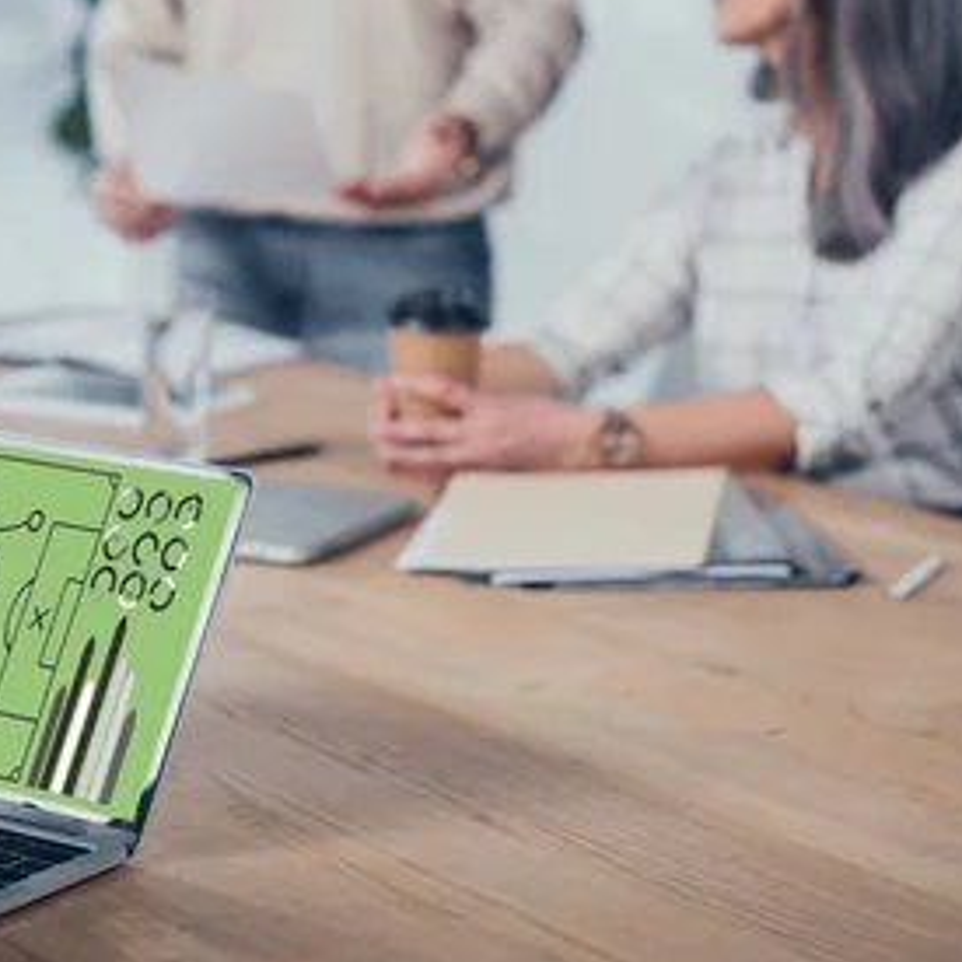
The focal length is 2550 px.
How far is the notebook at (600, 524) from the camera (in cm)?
190.2
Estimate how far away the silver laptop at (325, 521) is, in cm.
196.5
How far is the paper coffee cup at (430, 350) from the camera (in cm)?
228.1
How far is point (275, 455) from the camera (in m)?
2.25
